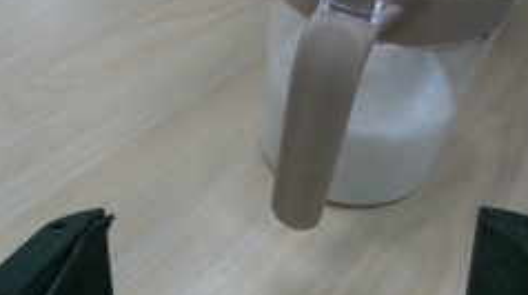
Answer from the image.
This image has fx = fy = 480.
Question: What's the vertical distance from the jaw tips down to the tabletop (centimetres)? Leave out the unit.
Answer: 6.1

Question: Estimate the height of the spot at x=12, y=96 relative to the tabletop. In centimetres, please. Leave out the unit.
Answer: 0.0

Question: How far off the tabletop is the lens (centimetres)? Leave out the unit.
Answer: 15.1

